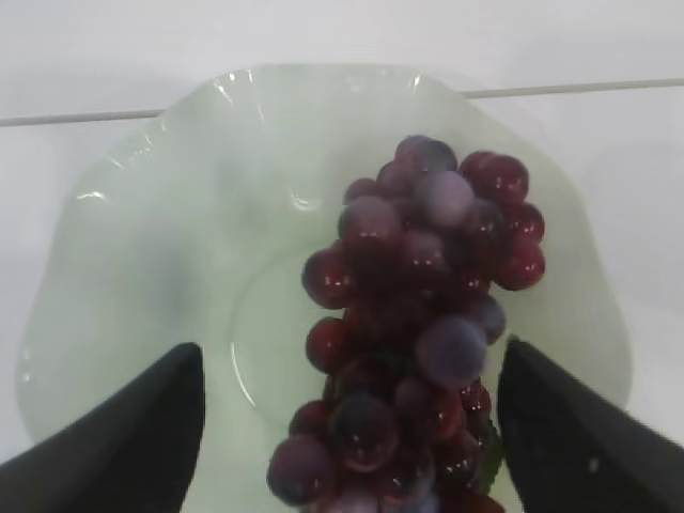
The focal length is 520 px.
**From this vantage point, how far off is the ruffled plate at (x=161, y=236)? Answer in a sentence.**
From the lens, the ruffled plate at (x=161, y=236) is about 22.5cm away.

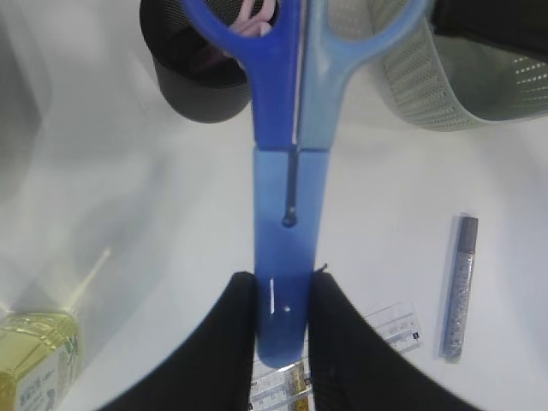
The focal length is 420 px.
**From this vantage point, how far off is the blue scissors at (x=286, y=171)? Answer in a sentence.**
From the lens, the blue scissors at (x=286, y=171) is about 10.1cm away.

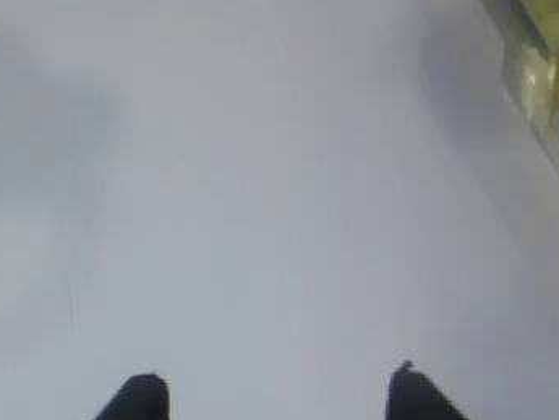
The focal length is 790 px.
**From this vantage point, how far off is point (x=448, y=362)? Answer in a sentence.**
From the lens, point (x=448, y=362) is about 32.6cm away.

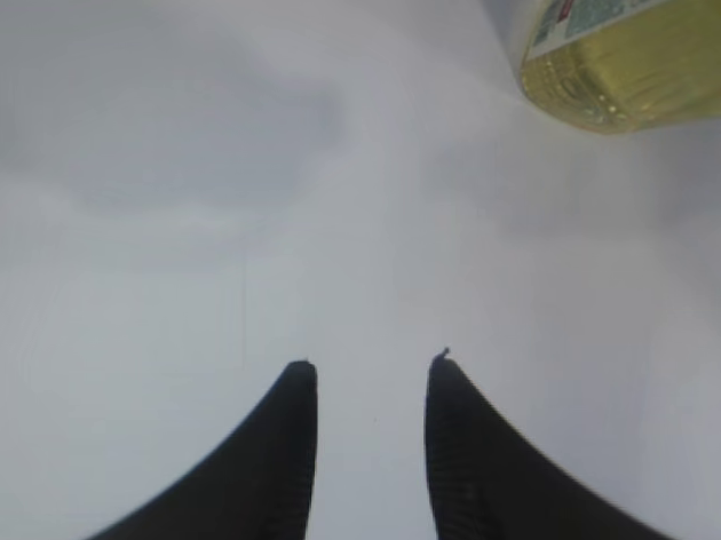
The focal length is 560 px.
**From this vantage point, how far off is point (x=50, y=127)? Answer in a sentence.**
From the lens, point (x=50, y=127) is about 23.6cm away.

